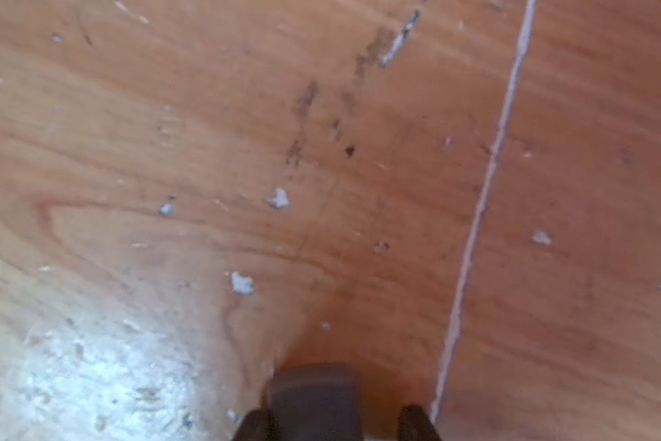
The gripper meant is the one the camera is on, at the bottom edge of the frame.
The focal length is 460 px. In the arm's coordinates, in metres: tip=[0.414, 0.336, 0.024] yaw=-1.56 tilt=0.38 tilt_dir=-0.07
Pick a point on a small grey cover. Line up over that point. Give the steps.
Small grey cover: pixel (316, 406)
Spot straight below the gripper: (341, 434)
Gap right in the picture ≈ -0.006 m
Gap up in the picture ≈ 0.006 m
Picture right, in the arm's axes = (cos(yaw), sin(yaw)) = (cos(-1.56), sin(-1.56)) = (0.011, -1.000)
Picture up, in the arm's axes = (-sin(yaw), cos(yaw)) = (1.000, 0.011)
Move = gap right × picture right + gap up × picture up = -0.006 × (0.011, -1.000) + 0.006 × (1.000, 0.011) = (0.006, 0.006) m
Target = tip + move = (0.414, 0.336) + (0.006, 0.006) = (0.420, 0.342) m
Length of the move = √(0.006² + 0.006²) = 0.008 m
Lined up already (within 0.02 m)? 0.008 < 0.02, so yes
